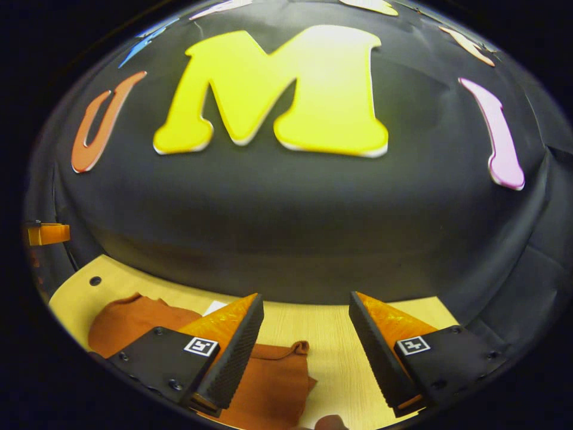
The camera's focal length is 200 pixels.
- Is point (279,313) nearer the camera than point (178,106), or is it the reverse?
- Point (178,106).
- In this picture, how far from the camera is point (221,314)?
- 105 millimeters.
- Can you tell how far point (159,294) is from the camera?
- 368 millimeters.
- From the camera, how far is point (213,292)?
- 409 millimeters.
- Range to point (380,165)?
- 225 millimeters.
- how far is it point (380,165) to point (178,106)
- 336 millimeters.
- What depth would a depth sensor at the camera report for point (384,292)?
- 321 millimeters.
